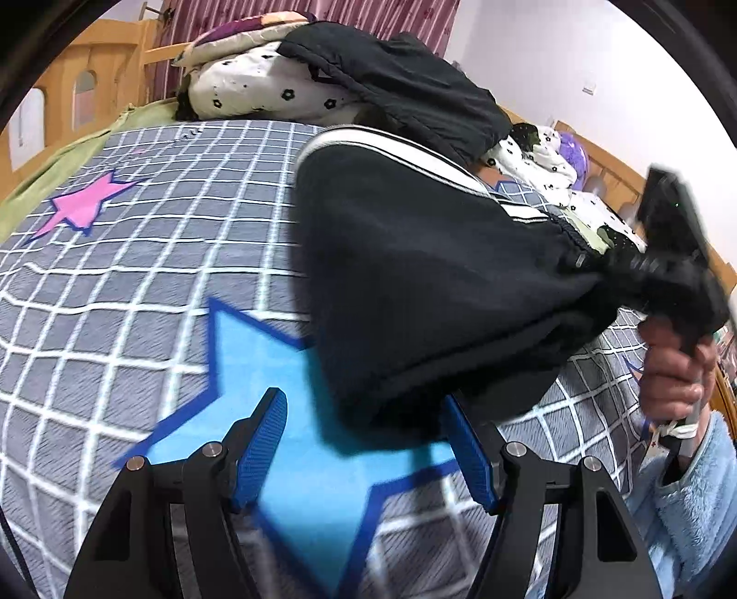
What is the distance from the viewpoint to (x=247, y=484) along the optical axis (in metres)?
0.069

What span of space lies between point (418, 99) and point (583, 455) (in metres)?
0.597

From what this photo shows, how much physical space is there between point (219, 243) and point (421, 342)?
6.85 inches

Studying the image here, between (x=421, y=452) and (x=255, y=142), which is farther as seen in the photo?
(x=255, y=142)

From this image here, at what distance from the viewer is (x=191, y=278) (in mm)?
161

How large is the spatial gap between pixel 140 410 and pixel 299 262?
14.3cm

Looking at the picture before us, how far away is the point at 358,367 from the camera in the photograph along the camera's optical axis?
103 millimetres

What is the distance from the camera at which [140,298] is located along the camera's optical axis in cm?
13.8

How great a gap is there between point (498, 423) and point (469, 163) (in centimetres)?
51.5

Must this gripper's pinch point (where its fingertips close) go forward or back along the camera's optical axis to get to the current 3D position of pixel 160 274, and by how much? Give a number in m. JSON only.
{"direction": "forward", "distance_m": 0.025}

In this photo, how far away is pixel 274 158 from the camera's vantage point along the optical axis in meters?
0.333

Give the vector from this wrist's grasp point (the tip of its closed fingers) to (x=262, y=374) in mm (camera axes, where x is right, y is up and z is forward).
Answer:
(-50, 8, 0)

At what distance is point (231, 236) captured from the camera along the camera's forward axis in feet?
0.659

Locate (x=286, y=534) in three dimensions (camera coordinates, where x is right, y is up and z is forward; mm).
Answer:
(-30, -83, 83)

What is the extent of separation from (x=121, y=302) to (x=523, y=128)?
1373 mm

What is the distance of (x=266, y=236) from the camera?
8.31 inches

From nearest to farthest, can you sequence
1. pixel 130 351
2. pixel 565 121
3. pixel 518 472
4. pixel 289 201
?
pixel 518 472 → pixel 130 351 → pixel 289 201 → pixel 565 121

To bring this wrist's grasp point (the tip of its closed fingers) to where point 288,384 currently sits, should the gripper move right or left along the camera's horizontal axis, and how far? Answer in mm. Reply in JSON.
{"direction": "left", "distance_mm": 36}

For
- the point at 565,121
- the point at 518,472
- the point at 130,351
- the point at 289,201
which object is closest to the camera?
the point at 518,472

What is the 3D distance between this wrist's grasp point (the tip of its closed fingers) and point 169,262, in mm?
162

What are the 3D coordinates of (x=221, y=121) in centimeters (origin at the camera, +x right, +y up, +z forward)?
(-26.6, 36.9, 38.2)

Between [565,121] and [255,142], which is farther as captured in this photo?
[565,121]

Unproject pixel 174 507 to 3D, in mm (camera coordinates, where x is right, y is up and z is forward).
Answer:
(-75, -74, 75)

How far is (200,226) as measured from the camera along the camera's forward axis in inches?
7.93

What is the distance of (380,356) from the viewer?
0.100 m

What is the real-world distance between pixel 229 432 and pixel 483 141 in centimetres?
63.8

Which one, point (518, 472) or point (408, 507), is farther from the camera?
point (408, 507)
